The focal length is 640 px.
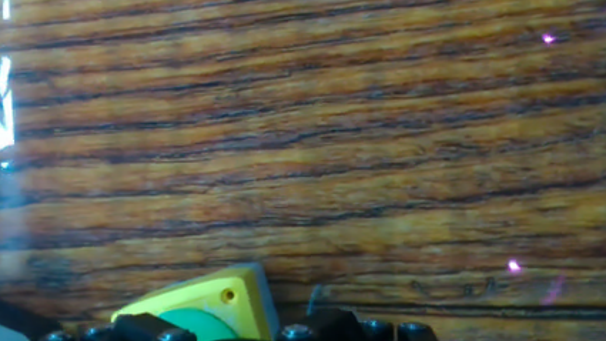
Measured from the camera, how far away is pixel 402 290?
0.371 m

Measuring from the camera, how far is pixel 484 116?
0.368 meters

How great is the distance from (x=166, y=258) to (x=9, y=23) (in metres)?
0.182

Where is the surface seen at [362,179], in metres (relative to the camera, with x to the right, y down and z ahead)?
(0.034, 0.005, 0.374)

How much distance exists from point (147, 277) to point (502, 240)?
0.672ft

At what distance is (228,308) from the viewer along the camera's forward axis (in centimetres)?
31.2

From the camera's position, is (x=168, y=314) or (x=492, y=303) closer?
(x=168, y=314)

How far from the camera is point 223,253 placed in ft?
1.252

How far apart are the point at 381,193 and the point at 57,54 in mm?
218

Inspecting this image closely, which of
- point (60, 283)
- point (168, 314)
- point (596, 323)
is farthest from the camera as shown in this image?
point (60, 283)

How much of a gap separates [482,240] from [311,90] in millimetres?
126

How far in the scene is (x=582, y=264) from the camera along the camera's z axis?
362mm

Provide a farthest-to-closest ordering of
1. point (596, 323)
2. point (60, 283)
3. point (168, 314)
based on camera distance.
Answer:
point (60, 283), point (596, 323), point (168, 314)

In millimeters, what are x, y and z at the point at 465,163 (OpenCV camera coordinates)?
(90, -4, 369)

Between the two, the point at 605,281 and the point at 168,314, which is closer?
the point at 168,314

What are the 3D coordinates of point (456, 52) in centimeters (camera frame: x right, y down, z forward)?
(8.7, -6.7, 37.0)

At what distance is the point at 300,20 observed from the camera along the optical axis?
38.0cm

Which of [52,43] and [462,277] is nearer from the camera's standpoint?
[462,277]

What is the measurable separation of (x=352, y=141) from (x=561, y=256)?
0.126 meters

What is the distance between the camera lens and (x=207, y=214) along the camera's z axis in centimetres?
38.3

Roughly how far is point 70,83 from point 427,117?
0.218 m

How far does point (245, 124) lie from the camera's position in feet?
1.253

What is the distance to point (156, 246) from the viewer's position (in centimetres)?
38.6
